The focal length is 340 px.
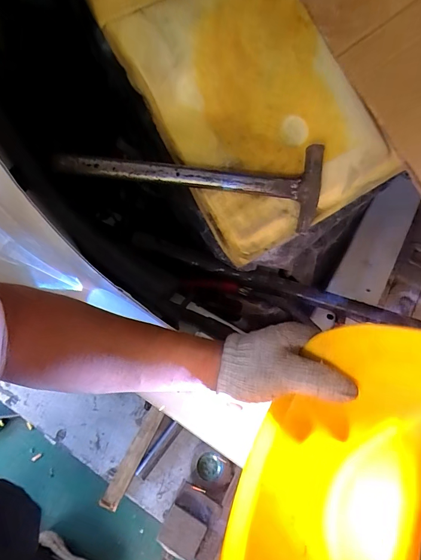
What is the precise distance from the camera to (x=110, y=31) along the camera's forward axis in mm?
398

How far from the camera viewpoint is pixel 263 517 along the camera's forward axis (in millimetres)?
285

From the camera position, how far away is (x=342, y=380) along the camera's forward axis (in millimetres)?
295

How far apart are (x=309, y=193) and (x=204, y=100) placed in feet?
0.539

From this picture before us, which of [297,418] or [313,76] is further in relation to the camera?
[313,76]

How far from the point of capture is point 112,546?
1125 mm

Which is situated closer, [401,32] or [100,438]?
[401,32]

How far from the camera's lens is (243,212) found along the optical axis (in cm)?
40.5

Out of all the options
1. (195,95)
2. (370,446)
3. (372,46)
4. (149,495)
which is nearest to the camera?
(370,446)

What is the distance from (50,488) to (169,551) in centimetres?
74.7

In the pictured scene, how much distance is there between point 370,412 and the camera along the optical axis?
310 millimetres

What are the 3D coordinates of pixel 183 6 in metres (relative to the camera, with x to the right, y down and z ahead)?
(-0.032, -0.325, 0.408)

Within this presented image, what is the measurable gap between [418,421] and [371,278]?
10.88 inches

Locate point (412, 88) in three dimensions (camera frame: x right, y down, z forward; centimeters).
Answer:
(36.5, -34.6, 62.2)

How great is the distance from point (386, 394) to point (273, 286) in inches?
8.07

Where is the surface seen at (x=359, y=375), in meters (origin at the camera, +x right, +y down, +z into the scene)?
(0.131, 0.084, 0.302)

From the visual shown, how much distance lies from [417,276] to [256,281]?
361 mm

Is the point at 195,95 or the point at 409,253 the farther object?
the point at 409,253

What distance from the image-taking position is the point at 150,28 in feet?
1.314

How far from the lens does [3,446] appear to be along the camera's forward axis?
1.235 metres

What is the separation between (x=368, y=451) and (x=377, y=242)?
0.355m

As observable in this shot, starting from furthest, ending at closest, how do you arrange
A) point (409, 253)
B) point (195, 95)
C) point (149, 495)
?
point (149, 495) > point (409, 253) > point (195, 95)

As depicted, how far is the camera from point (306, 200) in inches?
15.69
